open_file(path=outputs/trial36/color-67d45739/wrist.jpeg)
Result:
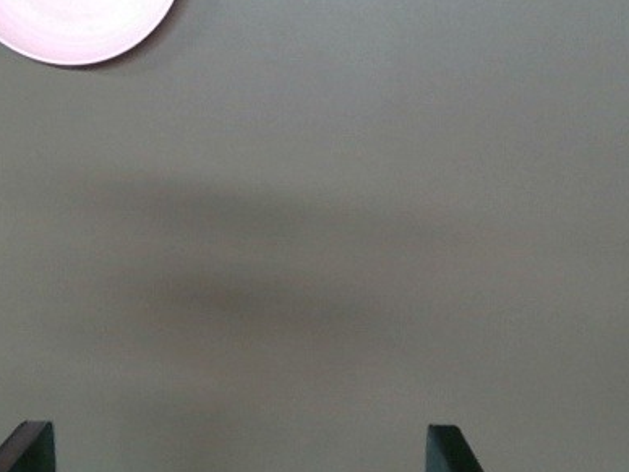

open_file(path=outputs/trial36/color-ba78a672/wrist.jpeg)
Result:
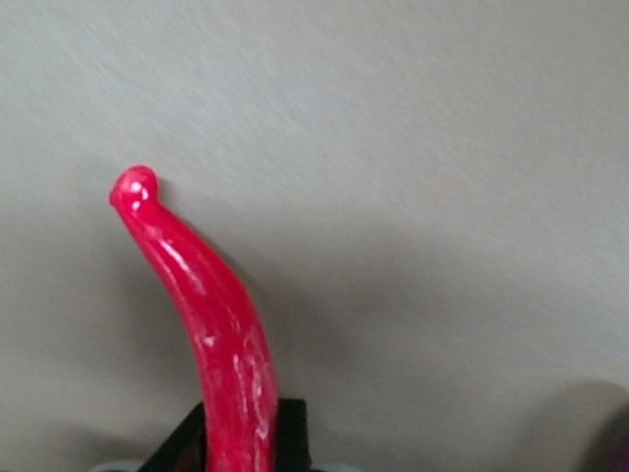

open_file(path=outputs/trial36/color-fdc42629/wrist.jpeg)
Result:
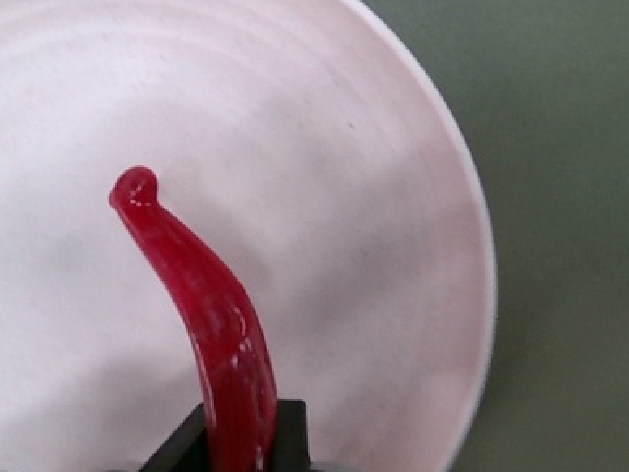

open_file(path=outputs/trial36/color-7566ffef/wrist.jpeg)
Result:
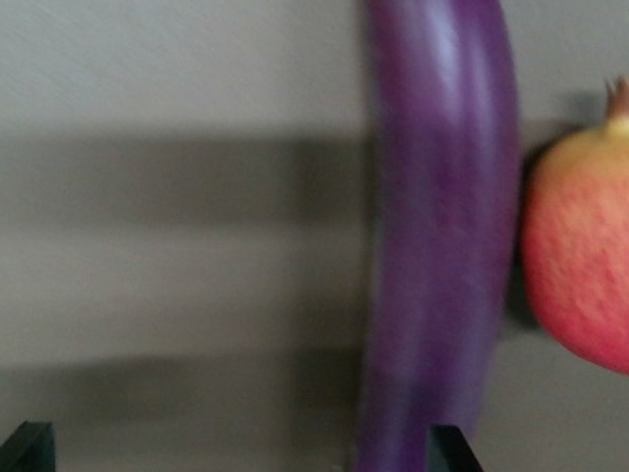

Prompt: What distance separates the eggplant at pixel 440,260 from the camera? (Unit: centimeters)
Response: about 16.9 centimetres

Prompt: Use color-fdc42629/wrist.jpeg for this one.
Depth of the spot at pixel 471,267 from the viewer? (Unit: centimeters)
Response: about 17.1 centimetres

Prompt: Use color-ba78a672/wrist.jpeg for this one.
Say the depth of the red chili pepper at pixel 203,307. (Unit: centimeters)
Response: about 14.3 centimetres

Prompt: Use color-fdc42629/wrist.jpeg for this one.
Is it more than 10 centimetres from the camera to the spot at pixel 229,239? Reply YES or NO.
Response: YES

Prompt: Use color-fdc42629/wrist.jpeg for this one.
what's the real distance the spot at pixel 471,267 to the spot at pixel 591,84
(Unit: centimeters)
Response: about 6.6 centimetres

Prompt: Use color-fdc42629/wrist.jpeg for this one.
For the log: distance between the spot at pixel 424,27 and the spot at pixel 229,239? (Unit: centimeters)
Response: about 8.1 centimetres

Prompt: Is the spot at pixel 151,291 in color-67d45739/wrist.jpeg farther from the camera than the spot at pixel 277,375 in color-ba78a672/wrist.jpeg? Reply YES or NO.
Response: YES

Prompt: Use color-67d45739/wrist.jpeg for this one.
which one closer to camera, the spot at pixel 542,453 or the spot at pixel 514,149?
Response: the spot at pixel 514,149

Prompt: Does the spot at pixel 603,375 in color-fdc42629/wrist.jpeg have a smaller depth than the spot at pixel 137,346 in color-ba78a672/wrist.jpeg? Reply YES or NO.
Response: NO

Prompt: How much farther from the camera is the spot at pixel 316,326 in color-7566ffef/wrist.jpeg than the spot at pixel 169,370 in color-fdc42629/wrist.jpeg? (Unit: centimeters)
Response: 2.8 centimetres

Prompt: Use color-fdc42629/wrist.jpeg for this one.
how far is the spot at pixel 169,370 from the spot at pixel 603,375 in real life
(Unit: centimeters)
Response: about 13.4 centimetres

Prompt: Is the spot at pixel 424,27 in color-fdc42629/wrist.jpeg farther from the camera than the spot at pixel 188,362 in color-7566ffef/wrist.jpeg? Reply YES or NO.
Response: NO

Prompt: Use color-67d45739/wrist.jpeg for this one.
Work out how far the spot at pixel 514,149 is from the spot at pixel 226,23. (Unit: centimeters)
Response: about 27.3 centimetres

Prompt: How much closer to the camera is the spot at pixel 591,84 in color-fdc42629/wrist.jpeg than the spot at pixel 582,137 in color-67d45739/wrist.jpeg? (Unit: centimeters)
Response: 36.9 centimetres

